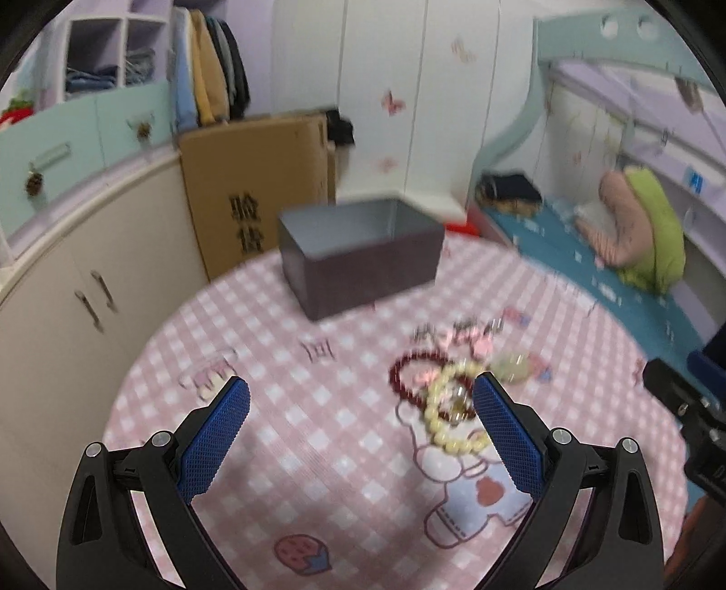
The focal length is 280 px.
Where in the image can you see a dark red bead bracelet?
[403, 381]

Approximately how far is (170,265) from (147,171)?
12.61 inches

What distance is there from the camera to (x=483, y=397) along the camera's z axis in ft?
0.33

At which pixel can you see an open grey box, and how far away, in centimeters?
(363, 254), 22.4 centimeters

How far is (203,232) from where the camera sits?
87.1 centimetres

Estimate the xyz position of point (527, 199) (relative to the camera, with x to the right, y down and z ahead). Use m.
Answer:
(0.875, -0.537, 1.196)

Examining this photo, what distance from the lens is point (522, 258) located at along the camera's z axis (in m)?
0.35

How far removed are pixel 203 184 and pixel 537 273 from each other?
3.036 feet

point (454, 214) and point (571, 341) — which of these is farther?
point (454, 214)

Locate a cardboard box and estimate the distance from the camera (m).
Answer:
(253, 191), 0.779 m

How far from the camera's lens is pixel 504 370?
0.21 metres

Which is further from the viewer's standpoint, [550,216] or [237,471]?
[550,216]

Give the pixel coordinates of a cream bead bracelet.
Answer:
(443,417)

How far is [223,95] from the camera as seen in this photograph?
786mm

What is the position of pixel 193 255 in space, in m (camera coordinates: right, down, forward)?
(-0.606, -0.174, 0.895)

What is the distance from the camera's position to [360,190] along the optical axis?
1437 mm

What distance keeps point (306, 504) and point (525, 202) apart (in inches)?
60.86

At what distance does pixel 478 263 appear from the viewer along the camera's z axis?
33.2cm

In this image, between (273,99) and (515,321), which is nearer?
(515,321)

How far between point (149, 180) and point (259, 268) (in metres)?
0.64

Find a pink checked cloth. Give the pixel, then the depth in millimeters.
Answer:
(281, 408), 182 millimeters

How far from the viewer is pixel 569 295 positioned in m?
0.29
